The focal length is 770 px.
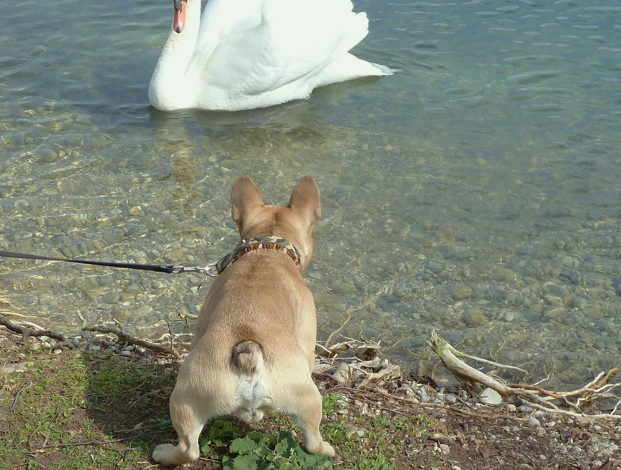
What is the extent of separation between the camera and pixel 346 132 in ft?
25.6

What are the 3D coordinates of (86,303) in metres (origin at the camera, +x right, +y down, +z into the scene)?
(-1.58, 0.48, 5.40)

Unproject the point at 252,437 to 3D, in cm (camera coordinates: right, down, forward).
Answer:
(-25, 86, 329)

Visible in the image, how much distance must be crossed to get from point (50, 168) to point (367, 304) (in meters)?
3.35

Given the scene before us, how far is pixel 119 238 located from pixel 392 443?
3293mm

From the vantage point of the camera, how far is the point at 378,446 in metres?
3.48

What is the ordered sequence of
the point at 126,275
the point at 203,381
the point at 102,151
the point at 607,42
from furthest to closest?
1. the point at 607,42
2. the point at 102,151
3. the point at 126,275
4. the point at 203,381

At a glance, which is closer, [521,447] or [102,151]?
[521,447]

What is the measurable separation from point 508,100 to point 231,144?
2987mm

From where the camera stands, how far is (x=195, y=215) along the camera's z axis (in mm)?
6388

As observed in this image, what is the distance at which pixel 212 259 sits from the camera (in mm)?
5896

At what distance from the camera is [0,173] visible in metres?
6.85

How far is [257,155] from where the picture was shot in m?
7.42

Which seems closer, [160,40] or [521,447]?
[521,447]

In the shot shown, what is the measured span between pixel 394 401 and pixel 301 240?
0.97 metres

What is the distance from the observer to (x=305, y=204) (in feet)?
12.7

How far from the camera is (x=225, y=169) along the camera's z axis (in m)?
7.13

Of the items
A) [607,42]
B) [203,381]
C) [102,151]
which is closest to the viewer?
[203,381]

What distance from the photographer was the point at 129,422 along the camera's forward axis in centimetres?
355

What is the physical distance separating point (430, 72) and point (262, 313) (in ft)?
20.6

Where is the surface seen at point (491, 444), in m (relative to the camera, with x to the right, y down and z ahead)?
(0.87, 1.00, 3.71)

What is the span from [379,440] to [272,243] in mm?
1023

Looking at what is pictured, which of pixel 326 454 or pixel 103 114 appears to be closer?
pixel 326 454
